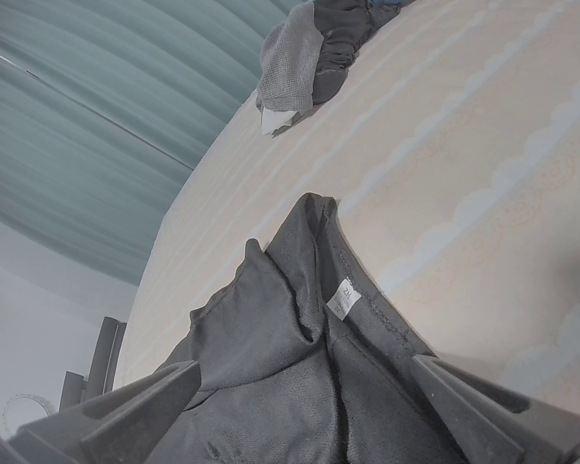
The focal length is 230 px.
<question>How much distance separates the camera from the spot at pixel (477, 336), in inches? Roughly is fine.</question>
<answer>About 3 in.</answer>
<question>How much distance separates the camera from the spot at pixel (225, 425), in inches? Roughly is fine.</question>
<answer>About 5 in.</answer>
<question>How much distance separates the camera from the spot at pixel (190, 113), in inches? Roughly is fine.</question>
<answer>About 54 in.</answer>
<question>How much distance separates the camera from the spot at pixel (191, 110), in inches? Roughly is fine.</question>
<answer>About 54 in.</answer>
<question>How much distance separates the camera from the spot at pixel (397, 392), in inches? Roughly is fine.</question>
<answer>About 3 in.</answer>
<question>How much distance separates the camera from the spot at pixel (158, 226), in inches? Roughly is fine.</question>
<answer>About 74 in.</answer>
